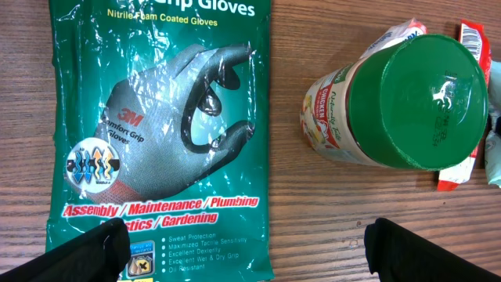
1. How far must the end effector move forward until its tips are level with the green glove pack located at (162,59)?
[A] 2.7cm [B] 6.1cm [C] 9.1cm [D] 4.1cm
[C] 9.1cm
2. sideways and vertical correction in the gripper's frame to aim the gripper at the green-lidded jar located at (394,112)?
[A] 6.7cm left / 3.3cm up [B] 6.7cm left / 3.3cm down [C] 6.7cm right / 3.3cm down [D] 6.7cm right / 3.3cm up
[D] 6.7cm right / 3.3cm up
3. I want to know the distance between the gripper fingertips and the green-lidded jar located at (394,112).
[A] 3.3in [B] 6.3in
[A] 3.3in
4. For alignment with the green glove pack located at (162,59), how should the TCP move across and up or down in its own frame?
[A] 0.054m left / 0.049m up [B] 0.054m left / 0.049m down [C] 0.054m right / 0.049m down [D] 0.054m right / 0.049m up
[A] 0.054m left / 0.049m up
